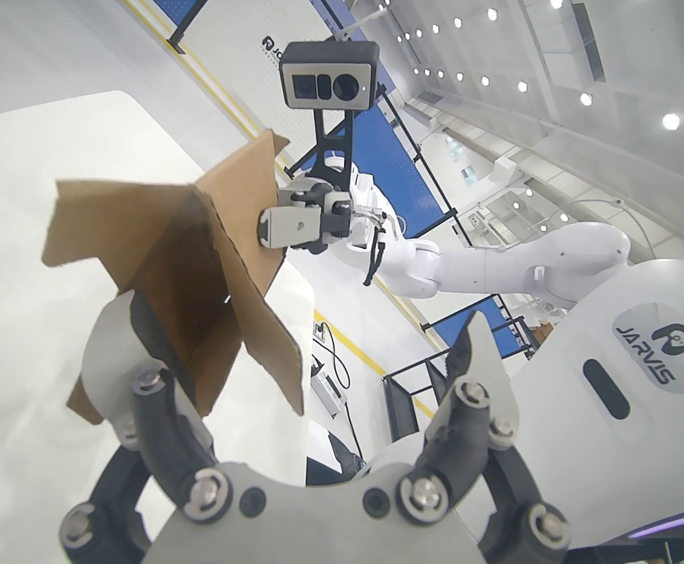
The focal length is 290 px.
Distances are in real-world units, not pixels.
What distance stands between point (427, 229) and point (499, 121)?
3466mm

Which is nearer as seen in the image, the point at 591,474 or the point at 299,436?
the point at 591,474

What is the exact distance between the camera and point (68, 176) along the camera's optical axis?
0.331 metres

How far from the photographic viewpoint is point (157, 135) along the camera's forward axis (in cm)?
53.1

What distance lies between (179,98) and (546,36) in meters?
4.441

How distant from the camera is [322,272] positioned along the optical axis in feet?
8.144

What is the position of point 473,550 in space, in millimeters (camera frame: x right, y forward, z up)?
(24, 48, -48)

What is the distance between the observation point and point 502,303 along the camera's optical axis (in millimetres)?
3906

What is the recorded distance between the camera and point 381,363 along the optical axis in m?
2.444

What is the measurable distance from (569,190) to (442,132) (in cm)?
229.5

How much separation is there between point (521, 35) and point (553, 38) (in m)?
0.498

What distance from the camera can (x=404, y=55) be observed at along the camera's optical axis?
539.0cm

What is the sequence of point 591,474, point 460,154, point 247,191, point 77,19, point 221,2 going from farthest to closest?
point 460,154
point 221,2
point 77,19
point 591,474
point 247,191

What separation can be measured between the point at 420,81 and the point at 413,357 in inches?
207.36

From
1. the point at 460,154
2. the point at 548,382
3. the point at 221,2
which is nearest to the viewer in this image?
the point at 548,382

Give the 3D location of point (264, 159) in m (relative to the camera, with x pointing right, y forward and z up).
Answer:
(-0.040, 0.149, 0.063)

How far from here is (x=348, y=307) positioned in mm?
2531

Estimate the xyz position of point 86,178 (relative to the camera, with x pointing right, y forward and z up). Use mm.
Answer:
(-341, 354, 141)

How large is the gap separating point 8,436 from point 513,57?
19.742 ft

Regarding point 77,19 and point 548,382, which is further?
point 77,19

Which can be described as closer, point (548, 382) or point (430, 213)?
point (548, 382)

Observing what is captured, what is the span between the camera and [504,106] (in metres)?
5.198

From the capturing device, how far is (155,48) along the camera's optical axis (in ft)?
6.702
